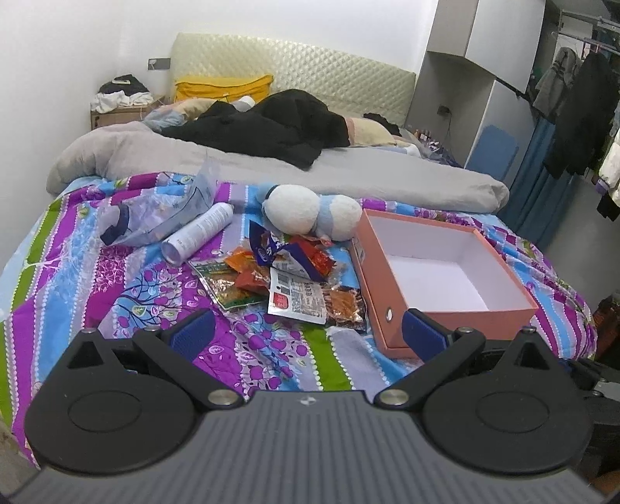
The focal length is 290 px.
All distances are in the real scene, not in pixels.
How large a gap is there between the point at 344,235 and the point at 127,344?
0.610m

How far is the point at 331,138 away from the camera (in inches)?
43.39

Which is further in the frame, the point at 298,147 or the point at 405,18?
the point at 405,18

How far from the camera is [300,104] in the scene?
41.24 inches

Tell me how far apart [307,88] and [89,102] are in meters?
1.479

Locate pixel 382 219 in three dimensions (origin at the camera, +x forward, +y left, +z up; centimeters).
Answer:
(64.7, -16.3, 5.7)

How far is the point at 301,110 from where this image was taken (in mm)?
1049

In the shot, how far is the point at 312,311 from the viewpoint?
1.551ft

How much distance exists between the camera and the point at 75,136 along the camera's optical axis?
1165mm

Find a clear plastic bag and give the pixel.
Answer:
[163, 209]

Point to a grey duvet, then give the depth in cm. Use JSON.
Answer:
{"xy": [271, 163], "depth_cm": 89.4}

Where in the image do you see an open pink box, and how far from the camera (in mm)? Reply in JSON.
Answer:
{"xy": [391, 287], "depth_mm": 449}

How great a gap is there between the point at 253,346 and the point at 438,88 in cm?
242.7

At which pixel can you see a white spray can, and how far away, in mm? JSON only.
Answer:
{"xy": [198, 233], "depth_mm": 563}

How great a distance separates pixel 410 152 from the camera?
133.9 cm

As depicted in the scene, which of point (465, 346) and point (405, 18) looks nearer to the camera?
point (465, 346)

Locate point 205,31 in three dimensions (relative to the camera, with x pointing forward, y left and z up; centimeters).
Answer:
(150.3, 72.2, 145.5)

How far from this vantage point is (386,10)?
1599 mm

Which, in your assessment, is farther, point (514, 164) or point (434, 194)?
point (514, 164)

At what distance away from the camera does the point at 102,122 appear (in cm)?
132.3

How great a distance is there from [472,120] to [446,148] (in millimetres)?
353
